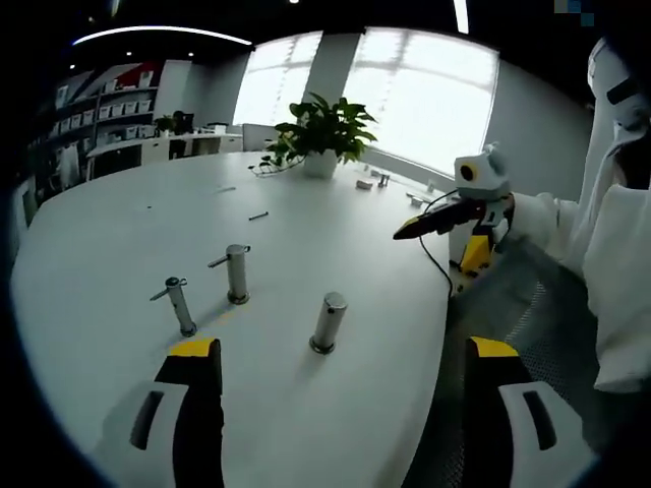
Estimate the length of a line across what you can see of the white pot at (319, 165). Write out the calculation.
Real size ≈ 13.0 cm
Edges: (304, 164), (336, 164)
Size in pixels = 336 - 304 = 32 px
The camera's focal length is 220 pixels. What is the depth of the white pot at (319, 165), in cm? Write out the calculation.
Distance = focal length × real size / size in pixels = 220 × 13.0 / 32 = 89.4 cm
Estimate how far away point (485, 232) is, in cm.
19.4
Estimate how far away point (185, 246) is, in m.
0.267
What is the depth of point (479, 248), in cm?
18.3
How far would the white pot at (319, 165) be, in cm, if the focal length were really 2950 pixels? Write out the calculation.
Distance = focal length × real size / size in pixels = 2950 × 13.0 / 32 = 1198.4 cm
